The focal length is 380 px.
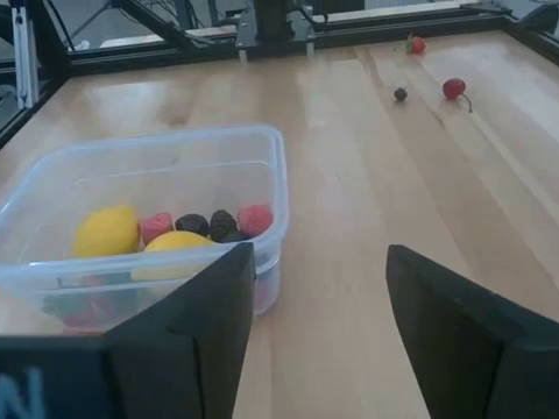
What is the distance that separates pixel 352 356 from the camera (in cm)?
21.5

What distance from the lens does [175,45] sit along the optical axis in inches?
23.49

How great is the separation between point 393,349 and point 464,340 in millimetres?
163

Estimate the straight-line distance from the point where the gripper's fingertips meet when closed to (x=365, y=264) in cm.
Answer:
16.4

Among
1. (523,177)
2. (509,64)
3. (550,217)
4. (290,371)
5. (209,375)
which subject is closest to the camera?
(209,375)

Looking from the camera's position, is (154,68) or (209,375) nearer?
(209,375)

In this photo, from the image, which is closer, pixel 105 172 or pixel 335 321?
pixel 335 321

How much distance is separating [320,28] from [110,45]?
0.358m

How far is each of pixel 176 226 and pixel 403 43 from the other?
0.476 meters

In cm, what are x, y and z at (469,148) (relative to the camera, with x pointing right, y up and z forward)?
(18.1, 5.8, 35.4)

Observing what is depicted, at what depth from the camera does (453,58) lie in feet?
1.686

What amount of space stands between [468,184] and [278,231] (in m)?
0.211

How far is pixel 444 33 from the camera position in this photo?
1.915 ft

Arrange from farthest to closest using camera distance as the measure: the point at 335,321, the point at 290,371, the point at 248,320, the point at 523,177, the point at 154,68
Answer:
the point at 154,68 > the point at 523,177 > the point at 335,321 > the point at 290,371 > the point at 248,320

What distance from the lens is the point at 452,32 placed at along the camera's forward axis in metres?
0.584

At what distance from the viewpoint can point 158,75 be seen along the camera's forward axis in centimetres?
58.6

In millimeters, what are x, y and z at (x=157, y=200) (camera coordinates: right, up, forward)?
(-95, 7, 298)

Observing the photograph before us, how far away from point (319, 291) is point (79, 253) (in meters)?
0.167

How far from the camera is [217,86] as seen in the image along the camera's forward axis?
52.8 centimetres

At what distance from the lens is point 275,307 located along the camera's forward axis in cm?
24.7

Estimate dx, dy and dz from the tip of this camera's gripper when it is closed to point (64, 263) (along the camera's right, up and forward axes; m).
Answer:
(-0.116, -0.007, 0.074)

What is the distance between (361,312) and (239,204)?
12.7 cm

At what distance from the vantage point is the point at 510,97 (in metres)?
0.420

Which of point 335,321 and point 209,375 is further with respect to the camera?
point 335,321

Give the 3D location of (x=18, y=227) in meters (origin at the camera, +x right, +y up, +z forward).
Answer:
(-0.162, -0.011, 0.236)

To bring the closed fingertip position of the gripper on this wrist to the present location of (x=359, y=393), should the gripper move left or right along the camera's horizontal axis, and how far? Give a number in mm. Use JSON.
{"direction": "right", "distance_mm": 30}

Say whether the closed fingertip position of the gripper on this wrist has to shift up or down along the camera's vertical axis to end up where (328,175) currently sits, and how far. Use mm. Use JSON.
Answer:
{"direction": "up", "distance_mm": 50}
